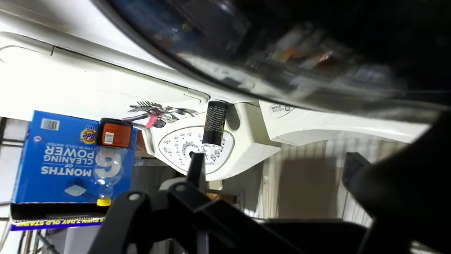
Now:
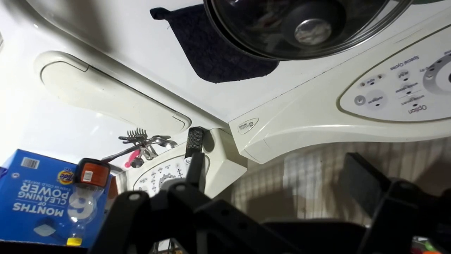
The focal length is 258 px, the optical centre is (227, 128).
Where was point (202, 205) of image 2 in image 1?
on the gripper
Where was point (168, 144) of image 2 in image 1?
[187, 113]
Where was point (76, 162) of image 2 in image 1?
[98, 120]
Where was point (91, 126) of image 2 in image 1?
[95, 97]
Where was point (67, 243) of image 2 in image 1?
[98, 204]
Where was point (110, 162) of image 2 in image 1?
[130, 121]
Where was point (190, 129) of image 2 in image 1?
[210, 103]
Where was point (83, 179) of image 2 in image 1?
[104, 141]
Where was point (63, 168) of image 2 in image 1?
[85, 126]
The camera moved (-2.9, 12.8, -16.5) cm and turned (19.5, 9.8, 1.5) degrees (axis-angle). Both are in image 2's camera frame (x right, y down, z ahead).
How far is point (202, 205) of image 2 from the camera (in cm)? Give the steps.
In image 1: it moves with the camera, so can't triangulate
Depth by eye ≈ 9.7 cm
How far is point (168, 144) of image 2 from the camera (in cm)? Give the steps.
In image 1: (187, 113)
Lens distortion: small
Without the rotation = (187, 113) rotated by (-19.5, -9.8, -1.5) degrees = (138, 206)
Disparity in y = 206 - 144 = 62 px
Pixels from centre = 206 - 128 = 78 px
Depth = (focal length * move down - pixels from centre * move ahead) / disparity = (258 * 12.8 - 78 * (-16.5)) / 62 = (3302.4 - (-1287)) / 62 = 4589.4 / 62 = 74.0 cm
